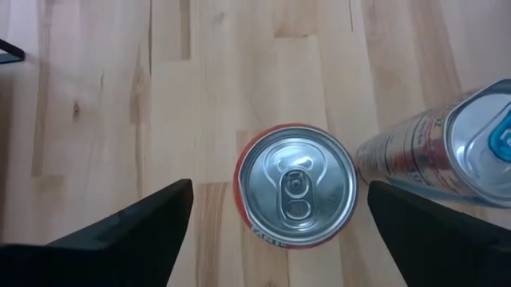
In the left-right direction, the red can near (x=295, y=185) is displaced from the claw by 7 millimetres right.
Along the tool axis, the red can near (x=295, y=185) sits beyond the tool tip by 8 millimetres.
